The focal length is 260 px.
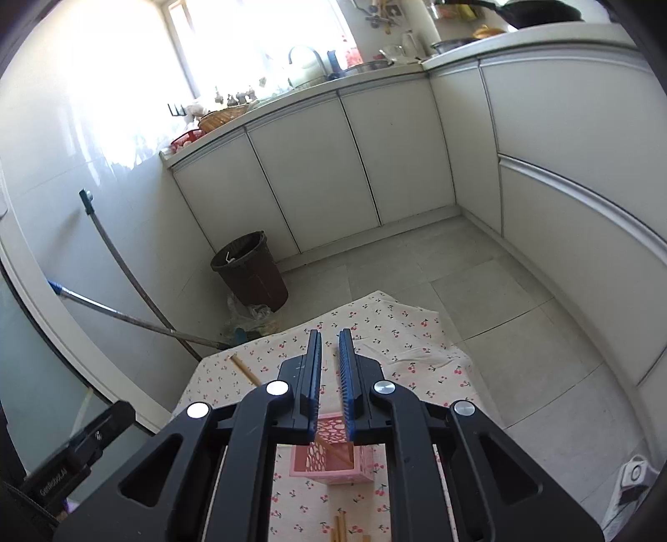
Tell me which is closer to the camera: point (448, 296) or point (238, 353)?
point (238, 353)

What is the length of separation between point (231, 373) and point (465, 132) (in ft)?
3.525

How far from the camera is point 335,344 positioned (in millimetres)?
469

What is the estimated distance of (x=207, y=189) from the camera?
1.008 metres

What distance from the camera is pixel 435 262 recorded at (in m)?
0.975

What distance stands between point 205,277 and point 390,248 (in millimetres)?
852

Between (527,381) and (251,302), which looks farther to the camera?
(251,302)

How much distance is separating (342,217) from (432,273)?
46.9cm

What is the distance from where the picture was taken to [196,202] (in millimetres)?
1035

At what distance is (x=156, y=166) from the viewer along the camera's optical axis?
84.4 cm

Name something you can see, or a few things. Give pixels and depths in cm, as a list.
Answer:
- chopstick (338, 454): 25.0 cm

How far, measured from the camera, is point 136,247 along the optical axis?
676mm

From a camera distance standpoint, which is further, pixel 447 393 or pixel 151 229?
pixel 151 229

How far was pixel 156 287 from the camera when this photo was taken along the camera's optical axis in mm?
733

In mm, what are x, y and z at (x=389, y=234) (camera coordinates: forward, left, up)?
(1209, -294, 200)

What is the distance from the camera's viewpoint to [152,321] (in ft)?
2.184

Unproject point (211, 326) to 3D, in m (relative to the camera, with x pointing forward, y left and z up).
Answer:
(0.975, 0.485, -0.210)

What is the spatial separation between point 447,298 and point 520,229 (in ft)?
1.159
